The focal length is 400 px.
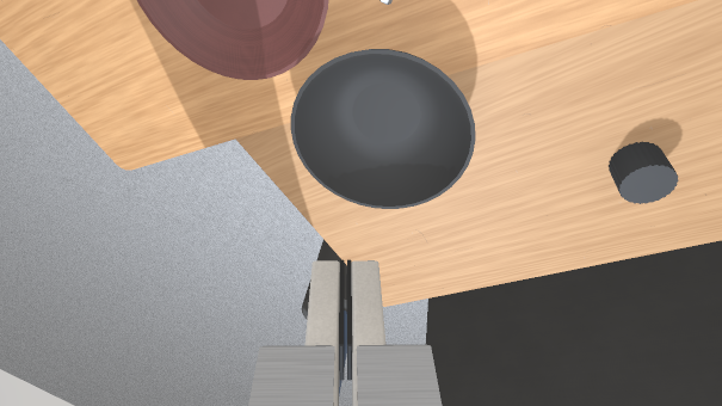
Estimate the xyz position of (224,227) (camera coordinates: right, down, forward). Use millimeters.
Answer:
(-537, 96, 1580)

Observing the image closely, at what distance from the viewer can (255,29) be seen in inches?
12.03

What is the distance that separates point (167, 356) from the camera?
2549 mm

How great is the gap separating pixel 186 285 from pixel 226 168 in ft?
2.794

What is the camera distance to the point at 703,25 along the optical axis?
0.260m

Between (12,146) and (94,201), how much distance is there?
326 millimetres

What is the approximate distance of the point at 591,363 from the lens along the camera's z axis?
1.611 ft

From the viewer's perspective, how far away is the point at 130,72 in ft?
1.164

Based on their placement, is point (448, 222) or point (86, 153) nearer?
point (448, 222)

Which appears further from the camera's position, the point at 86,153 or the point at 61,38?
the point at 86,153

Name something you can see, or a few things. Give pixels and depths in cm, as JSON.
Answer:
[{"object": "cap", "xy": [642, 172], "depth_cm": 30.2}, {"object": "bowl", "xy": [383, 129], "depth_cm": 34.6}]

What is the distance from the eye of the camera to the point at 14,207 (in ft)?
5.687

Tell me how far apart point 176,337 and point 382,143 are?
2.418 m

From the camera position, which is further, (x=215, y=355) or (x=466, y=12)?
(x=215, y=355)

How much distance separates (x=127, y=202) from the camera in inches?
62.20

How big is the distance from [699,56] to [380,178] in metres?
0.240

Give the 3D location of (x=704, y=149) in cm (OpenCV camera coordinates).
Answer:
(26.6, -4.1, 31.5)

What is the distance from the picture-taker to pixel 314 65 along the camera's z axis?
32.2cm
